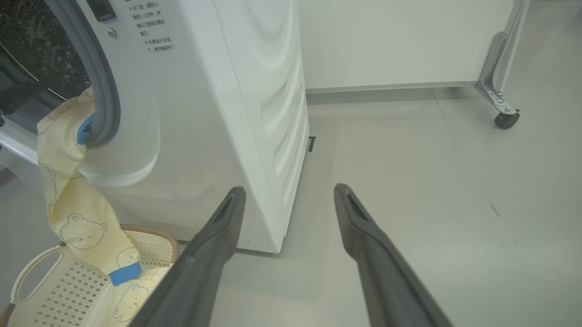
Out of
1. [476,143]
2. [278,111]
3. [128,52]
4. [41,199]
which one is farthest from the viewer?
[41,199]

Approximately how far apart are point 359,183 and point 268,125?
0.33m

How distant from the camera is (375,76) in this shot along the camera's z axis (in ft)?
2.42

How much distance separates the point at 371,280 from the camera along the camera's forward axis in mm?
66

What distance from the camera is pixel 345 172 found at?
61.4 centimetres

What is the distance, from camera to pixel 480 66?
0.70m

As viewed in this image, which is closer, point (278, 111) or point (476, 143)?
point (278, 111)

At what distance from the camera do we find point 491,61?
683 mm

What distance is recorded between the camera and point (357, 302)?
0.40m

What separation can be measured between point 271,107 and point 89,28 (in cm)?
23.6

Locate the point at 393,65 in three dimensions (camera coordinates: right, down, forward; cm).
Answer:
(32.9, -31.2, 71.0)

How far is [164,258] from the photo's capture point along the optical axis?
46.2 centimetres

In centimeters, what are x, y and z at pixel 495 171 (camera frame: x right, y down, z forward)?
(51.3, 2.1, 54.6)

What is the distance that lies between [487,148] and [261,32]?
0.66m

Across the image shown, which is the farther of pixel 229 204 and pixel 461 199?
pixel 461 199

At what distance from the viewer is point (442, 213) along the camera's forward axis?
19.35 inches
